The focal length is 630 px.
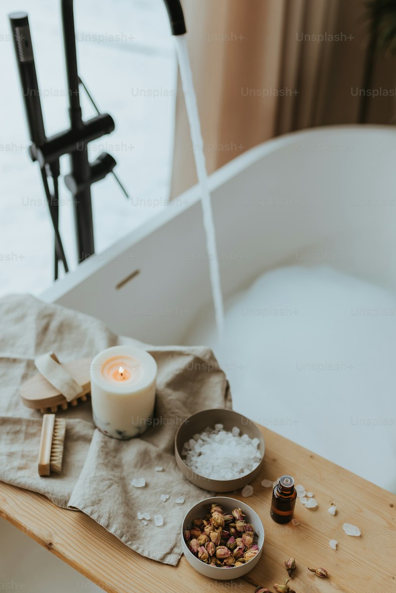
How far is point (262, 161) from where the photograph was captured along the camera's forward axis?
1950 millimetres

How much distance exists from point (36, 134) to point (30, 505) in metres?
0.68

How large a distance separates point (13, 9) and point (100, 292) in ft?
5.63

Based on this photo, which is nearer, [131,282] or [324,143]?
[131,282]

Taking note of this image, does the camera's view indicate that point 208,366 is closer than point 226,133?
Yes

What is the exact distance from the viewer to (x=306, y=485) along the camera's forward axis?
3.09 feet

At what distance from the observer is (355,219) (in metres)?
2.17

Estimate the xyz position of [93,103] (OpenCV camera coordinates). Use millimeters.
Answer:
(-215, -397, 1279)

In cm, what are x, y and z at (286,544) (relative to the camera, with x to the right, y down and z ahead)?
(12, 33, 86)

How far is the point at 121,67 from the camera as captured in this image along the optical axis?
10.7 ft

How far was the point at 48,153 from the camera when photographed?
1212 mm

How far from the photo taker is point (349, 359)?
68.2 inches

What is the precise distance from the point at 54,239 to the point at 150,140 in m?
1.97

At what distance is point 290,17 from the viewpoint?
2285 mm

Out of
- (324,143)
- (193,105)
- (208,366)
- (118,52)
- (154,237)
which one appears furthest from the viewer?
(118,52)

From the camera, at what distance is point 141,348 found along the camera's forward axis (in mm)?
1111

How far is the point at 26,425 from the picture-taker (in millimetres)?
996

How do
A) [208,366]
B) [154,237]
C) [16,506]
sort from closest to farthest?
[16,506] → [208,366] → [154,237]

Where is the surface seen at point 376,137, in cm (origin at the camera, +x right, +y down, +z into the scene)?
(58, -52, 205)

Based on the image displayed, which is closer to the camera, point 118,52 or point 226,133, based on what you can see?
point 226,133

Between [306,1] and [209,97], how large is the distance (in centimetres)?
60

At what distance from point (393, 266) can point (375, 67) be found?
3.43 feet

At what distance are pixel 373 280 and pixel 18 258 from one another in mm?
1371
